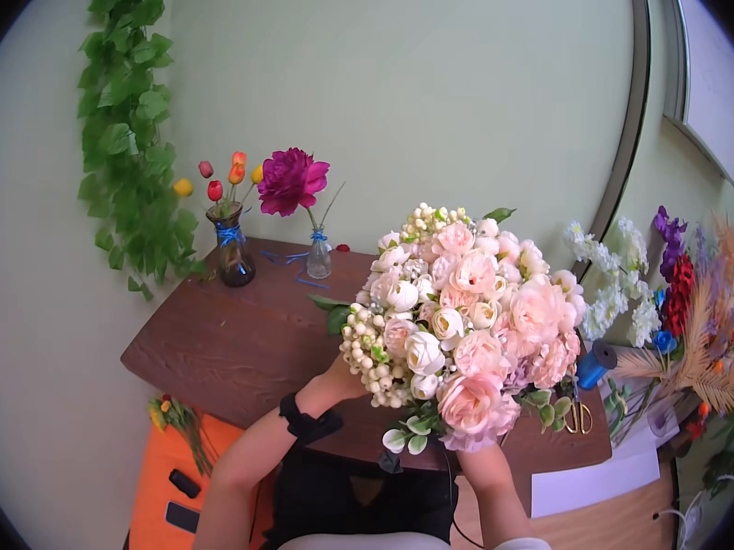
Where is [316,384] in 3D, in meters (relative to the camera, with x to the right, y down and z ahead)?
(-0.064, 0.139, 0.334)

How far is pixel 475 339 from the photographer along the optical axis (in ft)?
0.640

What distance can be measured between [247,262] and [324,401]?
1.726ft

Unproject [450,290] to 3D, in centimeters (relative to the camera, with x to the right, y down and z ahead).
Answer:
(6.9, 1.3, 22.8)

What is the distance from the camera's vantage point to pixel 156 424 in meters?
0.609

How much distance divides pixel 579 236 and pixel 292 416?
745mm

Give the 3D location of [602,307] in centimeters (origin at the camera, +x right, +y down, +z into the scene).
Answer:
(64.9, 8.9, 57.0)

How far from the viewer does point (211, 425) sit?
0.686 m

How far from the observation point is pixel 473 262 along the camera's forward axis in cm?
22.4

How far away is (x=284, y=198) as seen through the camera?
506 mm

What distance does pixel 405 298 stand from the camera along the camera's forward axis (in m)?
0.231

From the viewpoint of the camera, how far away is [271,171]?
0.515 meters

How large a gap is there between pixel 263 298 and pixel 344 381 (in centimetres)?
44.7

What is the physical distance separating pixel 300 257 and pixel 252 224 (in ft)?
0.807

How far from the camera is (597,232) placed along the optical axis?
63.3 cm

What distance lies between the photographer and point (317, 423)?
0.326m
